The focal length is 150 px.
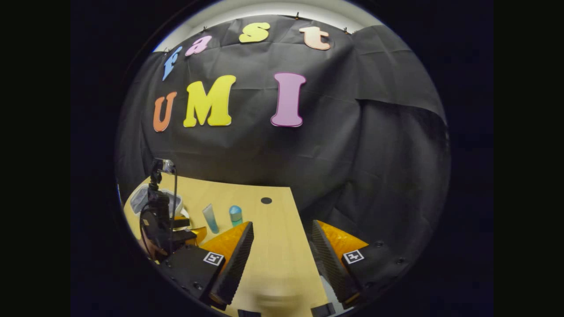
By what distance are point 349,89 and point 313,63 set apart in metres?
0.279

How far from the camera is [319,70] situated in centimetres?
61.8

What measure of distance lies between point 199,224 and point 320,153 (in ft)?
2.474

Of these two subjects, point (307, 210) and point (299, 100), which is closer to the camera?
point (299, 100)

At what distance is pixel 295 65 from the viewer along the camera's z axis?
0.603 meters

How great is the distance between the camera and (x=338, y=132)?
787 mm

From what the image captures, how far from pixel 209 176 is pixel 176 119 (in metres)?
0.470

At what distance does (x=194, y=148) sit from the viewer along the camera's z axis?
0.740 m

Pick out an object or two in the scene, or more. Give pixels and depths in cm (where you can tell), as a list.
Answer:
- bottle [235, 215]: 42.9 cm
- tube [210, 218]: 43.9 cm
- suitcase [140, 199]

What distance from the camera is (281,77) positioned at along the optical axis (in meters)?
0.625

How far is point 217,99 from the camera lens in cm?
64.8

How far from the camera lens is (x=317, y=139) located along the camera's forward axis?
79.0 centimetres

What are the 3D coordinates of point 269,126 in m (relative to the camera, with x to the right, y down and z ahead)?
(-0.065, -0.276, 0.735)

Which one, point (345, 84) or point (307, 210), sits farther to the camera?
point (307, 210)

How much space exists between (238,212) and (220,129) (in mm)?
541

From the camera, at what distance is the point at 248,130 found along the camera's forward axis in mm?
734

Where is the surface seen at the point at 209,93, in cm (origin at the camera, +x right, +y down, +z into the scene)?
(-40.7, -49.7, 62.9)
